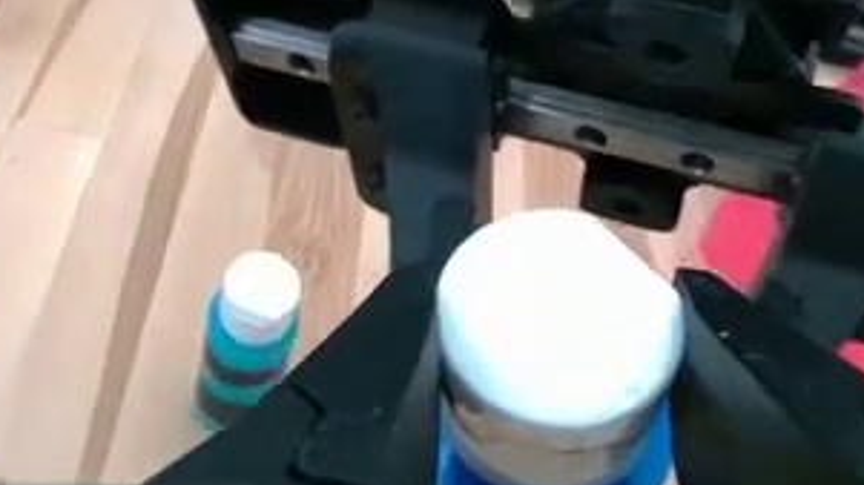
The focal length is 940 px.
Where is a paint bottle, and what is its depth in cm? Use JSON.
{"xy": [251, 331], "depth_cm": 33.5}
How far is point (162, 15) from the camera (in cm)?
53.3
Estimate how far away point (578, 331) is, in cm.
9.9
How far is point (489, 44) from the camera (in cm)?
17.0
